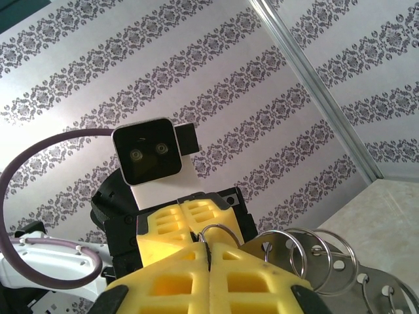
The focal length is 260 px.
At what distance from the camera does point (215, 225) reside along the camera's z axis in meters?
0.117

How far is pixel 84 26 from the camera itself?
70.3cm

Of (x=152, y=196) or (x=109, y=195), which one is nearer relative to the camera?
(x=152, y=196)

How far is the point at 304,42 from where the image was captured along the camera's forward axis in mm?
726

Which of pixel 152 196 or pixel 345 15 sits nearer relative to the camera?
pixel 152 196

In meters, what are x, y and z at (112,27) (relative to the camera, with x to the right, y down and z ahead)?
(-0.272, -0.370, 0.713)

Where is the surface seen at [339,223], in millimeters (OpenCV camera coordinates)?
(350, 172, 690)

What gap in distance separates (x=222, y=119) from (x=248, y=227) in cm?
59.2

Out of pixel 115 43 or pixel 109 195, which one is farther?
pixel 115 43

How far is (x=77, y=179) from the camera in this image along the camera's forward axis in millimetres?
708

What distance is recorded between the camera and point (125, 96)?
72.1 centimetres

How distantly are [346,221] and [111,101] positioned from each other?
2.345 feet

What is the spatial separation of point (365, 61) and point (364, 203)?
0.367 metres

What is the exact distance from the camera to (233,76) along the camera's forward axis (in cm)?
76.0

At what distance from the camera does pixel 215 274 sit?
6.9 cm

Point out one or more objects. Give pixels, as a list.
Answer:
- keyring [221,230]

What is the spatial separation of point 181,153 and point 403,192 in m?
0.673

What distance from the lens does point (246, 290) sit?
7.3 centimetres
